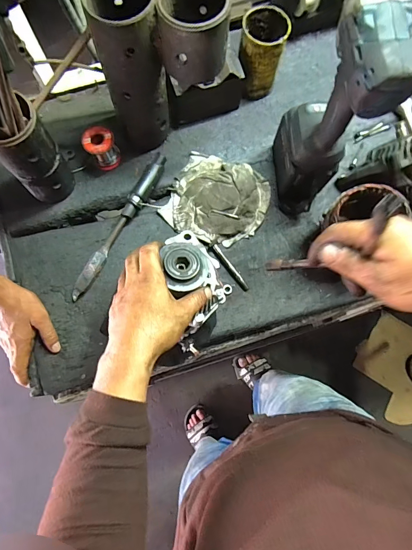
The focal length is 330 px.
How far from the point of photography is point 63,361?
0.511m

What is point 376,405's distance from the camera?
1.210 metres

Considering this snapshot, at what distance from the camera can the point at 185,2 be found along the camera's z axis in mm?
429

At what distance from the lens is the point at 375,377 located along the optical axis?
4.100 ft

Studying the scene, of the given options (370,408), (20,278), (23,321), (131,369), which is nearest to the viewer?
(131,369)

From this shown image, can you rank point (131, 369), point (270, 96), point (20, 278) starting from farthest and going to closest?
point (270, 96) > point (20, 278) > point (131, 369)

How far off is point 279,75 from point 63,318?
0.583 metres

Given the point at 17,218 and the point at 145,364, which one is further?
the point at 17,218

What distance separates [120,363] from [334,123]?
39.0 cm

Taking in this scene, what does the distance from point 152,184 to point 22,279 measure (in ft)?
0.887

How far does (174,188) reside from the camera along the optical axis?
583 millimetres

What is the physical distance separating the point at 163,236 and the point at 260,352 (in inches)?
33.38

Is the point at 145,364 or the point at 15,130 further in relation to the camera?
the point at 15,130

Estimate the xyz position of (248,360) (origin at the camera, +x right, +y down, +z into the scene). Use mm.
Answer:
(160, 321, 1220)

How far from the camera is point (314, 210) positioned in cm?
58.8

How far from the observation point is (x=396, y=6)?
32.2cm

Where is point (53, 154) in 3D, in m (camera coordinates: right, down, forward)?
(-0.225, -0.176, 0.485)

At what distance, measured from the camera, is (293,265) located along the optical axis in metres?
0.382

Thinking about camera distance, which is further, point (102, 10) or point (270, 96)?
point (270, 96)

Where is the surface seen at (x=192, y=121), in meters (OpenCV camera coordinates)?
(-0.025, -0.277, 0.612)

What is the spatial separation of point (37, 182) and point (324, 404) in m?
0.572

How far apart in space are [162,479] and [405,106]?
1.247m

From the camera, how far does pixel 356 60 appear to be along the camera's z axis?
330mm
